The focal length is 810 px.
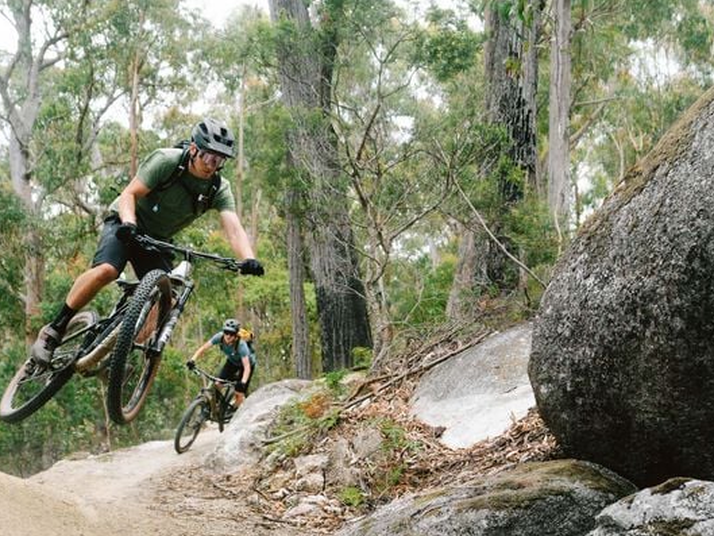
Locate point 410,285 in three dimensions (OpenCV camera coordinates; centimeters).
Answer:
(143, 47, 2155)

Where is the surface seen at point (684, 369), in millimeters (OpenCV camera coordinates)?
(1590, 491, 3960)

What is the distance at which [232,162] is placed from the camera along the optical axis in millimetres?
32695

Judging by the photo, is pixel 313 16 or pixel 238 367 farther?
pixel 313 16

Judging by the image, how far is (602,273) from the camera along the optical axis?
14.5 ft

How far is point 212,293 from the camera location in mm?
25470

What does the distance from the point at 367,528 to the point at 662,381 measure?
208 centimetres

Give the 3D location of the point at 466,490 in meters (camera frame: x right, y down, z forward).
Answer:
(0.64, 1.31, 4.77)

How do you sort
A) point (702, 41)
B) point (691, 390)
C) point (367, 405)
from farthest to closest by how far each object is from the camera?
1. point (702, 41)
2. point (367, 405)
3. point (691, 390)

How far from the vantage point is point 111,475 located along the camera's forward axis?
10149 mm

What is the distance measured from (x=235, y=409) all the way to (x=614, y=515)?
9532mm

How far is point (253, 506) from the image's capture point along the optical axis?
762 centimetres

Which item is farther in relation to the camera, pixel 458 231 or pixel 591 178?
pixel 591 178

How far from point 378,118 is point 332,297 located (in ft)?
10.3

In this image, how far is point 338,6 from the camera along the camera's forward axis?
533 inches

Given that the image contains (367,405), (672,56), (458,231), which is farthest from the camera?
(672,56)

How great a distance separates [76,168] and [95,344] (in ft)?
58.3

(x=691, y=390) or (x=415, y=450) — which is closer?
(x=691, y=390)

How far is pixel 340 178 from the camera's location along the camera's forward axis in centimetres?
1212

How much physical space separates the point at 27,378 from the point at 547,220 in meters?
6.73

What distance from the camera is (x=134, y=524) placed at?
6836 mm

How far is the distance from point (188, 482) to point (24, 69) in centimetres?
2161

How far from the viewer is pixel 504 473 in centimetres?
496
